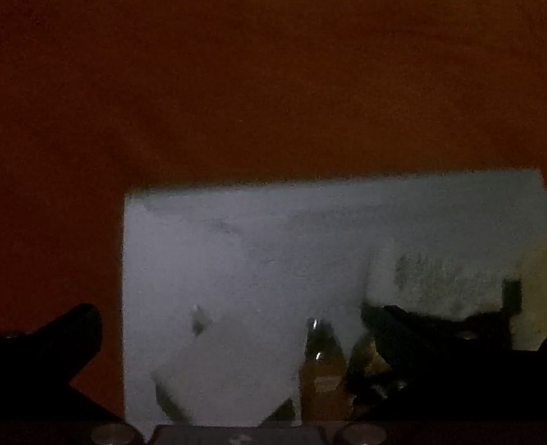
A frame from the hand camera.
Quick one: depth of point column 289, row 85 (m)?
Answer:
0.419 m
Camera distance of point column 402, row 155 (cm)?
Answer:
39.4 cm
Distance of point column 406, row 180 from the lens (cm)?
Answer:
33.8 cm
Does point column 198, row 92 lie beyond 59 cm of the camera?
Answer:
nope
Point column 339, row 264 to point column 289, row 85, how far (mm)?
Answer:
207 mm
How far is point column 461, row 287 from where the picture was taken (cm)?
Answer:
28.0 cm
